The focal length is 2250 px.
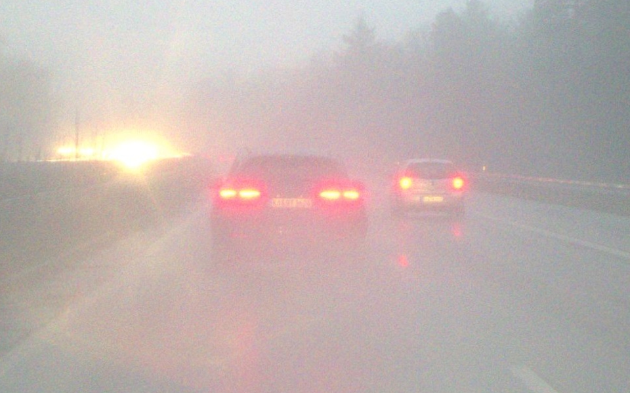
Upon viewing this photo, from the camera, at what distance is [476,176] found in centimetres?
5214

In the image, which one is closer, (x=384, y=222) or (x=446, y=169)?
(x=384, y=222)

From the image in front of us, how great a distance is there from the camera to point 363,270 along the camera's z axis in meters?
25.3

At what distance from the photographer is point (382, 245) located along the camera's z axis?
2537 cm

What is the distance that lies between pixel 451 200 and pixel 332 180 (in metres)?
26.9

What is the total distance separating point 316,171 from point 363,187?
1.82 feet

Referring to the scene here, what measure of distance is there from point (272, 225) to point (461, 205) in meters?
27.1

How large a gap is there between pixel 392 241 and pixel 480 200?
2682 centimetres

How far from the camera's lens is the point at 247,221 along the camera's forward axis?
2525 centimetres

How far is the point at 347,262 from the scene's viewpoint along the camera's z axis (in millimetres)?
25243

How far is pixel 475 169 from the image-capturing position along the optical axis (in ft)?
171

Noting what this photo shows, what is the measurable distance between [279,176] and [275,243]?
759mm

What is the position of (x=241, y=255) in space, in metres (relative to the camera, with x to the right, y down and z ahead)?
(-0.82, 0.66, 25.27)

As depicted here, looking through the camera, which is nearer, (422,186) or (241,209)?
(241,209)

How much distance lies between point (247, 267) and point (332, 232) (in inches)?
40.3

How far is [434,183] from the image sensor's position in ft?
171

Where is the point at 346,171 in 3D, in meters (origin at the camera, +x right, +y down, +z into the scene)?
(0.36, -0.27, 25.37)

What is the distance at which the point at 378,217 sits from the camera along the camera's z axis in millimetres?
25305

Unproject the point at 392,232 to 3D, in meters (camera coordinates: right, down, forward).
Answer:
(0.88, 0.40, 25.50)

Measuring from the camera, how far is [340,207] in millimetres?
25358

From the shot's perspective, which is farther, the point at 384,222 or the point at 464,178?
the point at 464,178
